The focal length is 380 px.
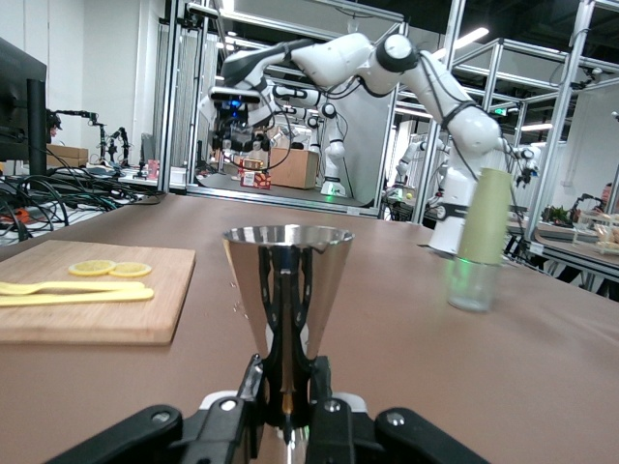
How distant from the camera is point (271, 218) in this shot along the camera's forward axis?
1.333m

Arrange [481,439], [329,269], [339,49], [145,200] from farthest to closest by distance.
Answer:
[145,200] → [339,49] → [481,439] → [329,269]

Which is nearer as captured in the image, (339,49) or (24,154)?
(339,49)

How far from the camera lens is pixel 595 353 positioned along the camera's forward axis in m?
0.512

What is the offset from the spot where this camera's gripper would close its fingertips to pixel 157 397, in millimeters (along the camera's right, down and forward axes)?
(-113, 66, 131)

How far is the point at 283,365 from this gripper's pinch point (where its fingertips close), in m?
0.039

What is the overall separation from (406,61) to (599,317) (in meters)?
0.668

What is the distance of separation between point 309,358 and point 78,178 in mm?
1427

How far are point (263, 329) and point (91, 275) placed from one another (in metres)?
0.449

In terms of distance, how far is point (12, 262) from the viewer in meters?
0.498

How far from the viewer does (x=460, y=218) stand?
106.9 cm

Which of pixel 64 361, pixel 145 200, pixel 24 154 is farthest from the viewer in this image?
pixel 145 200

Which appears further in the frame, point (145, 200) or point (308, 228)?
point (145, 200)

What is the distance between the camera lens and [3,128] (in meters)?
1.003

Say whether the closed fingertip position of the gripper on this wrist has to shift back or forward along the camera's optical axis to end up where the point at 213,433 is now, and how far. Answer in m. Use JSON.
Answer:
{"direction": "back", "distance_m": 0.064}

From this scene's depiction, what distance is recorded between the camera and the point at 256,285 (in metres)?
0.119

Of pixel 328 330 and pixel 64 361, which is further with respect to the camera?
pixel 328 330

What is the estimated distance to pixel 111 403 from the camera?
281 millimetres

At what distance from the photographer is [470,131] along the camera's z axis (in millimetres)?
929

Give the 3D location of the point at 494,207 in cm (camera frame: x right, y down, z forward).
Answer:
(29.0, -4.6, 59.5)

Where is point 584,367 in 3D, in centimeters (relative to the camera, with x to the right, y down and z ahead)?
(33.8, 16.4, 46.2)

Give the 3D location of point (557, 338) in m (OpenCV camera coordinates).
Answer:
(0.361, 0.151, 0.547)

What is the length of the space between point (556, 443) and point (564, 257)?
5.401 ft

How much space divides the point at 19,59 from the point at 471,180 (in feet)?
4.290

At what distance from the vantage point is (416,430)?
10.4 cm

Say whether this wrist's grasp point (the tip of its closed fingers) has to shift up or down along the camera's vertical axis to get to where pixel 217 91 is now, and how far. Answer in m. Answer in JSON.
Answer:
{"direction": "up", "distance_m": 0.370}

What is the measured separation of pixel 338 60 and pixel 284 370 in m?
0.881
